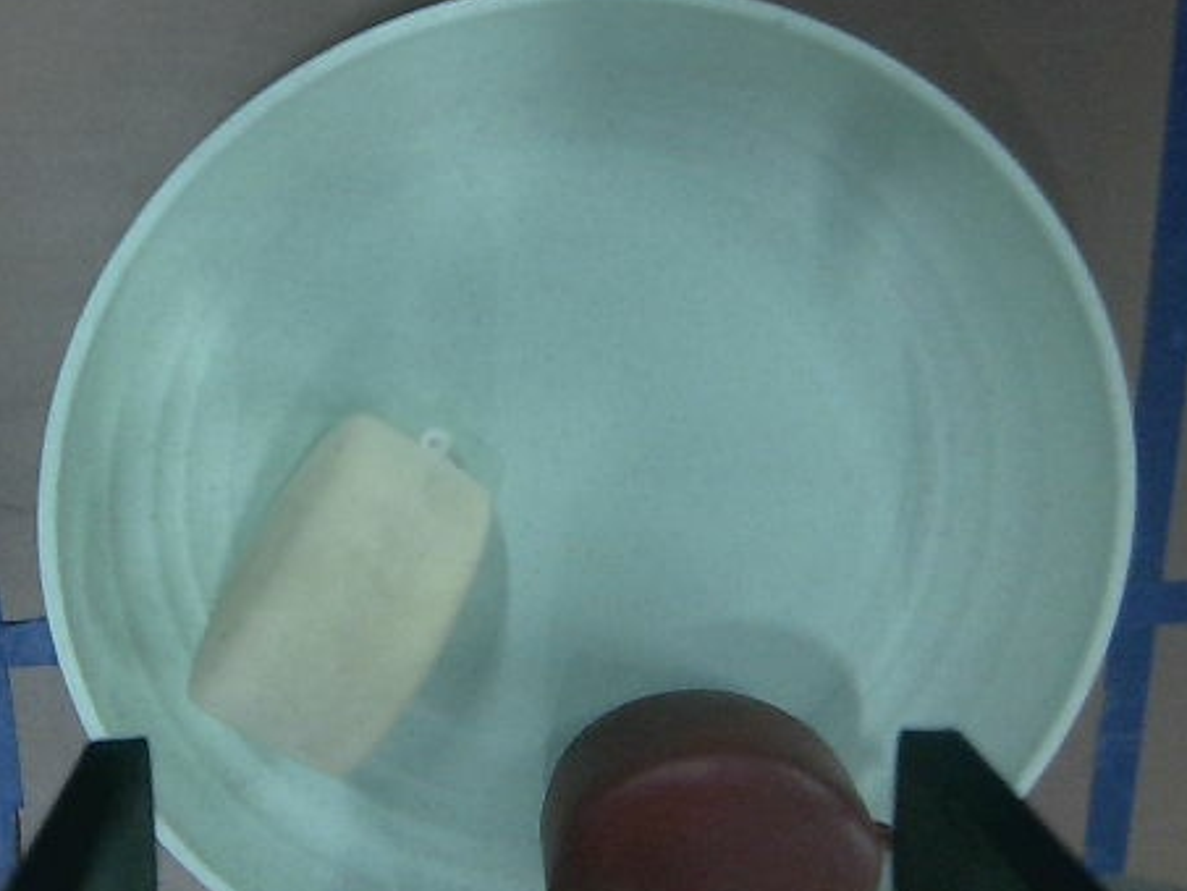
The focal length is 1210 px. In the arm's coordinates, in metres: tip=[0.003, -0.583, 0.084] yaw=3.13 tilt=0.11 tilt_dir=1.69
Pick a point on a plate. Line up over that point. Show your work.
Plate: pixel (755, 334)
Going straight down, the gripper lands at: (483, 564)
Gap right in the image ≈ 0.055 m
Gap up in the image ≈ 0.039 m
Image right, in the arm's axes = (cos(yaw), sin(yaw)) = (cos(3.13), sin(3.13)) = (-1.000, 0.012)
Image up, in the arm's axes = (-sin(yaw), cos(yaw)) = (-0.012, -1.000)
Move = gap right × image right + gap up × image up = 0.055 × (-1.000, 0.012) + 0.039 × (-0.012, -1.000) = (-0.055, -0.038) m
New position = tip + move = (0.003, -0.583) + (-0.055, -0.038) = (-0.052, -0.621) m
Distance to move = √((-0.055)² + (-0.038)²) = 0.067 m
Lined up to begin with (within 0.02 m)? 0.067 ≥ 0.02, so no
